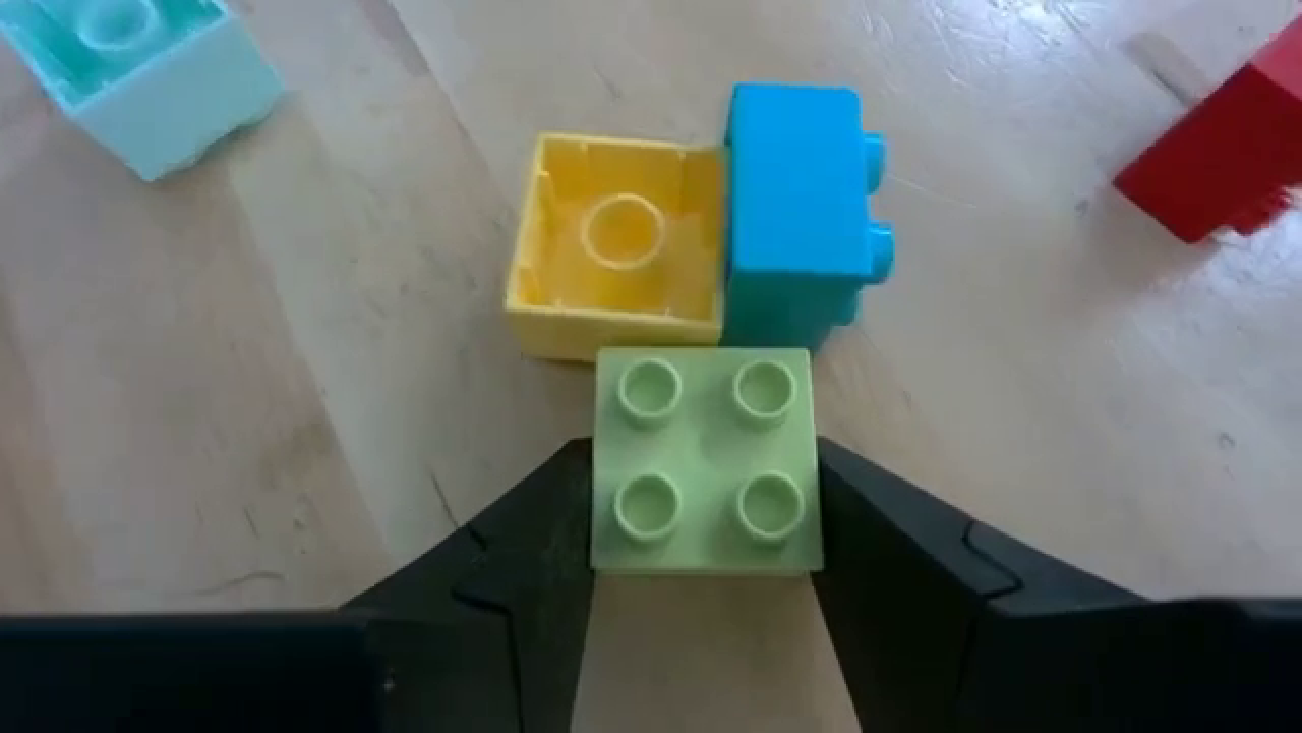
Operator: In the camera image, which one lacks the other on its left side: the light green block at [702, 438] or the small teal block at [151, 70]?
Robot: The small teal block
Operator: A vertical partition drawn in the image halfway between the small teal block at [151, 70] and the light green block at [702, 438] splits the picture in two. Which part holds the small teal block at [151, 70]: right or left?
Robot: Left
